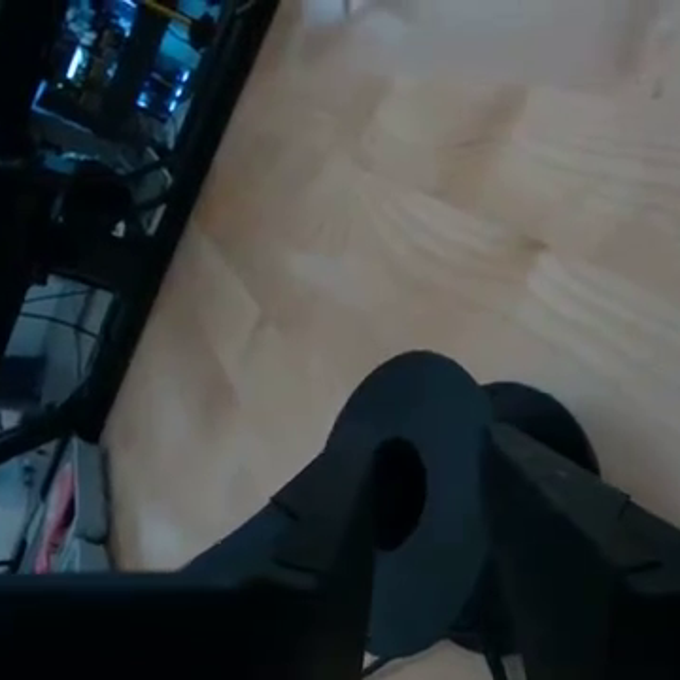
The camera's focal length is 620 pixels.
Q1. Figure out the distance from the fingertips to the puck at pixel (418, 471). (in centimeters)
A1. 0.7 cm.

